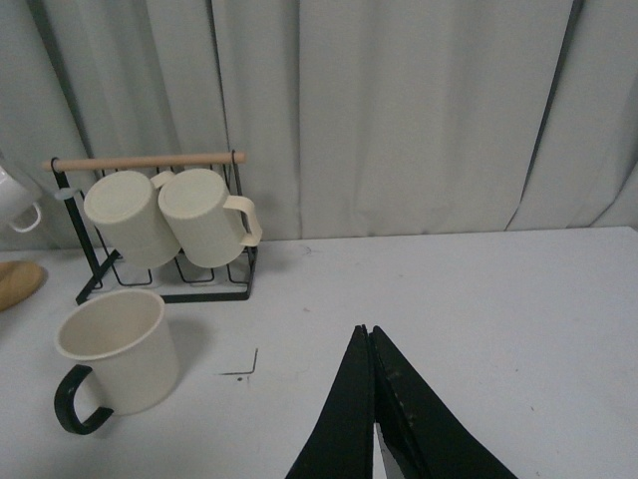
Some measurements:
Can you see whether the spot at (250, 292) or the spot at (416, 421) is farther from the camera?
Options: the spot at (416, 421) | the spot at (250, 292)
the spot at (250, 292)

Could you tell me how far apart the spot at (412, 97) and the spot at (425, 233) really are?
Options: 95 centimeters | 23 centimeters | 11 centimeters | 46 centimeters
23 centimeters

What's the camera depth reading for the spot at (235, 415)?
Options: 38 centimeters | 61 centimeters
38 centimeters

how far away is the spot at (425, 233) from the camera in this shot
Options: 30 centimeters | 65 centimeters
65 centimeters

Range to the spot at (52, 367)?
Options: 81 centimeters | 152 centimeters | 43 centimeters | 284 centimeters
43 centimeters

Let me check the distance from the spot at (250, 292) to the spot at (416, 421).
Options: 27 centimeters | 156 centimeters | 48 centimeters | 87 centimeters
48 centimeters

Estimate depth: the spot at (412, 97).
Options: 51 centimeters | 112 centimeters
51 centimeters

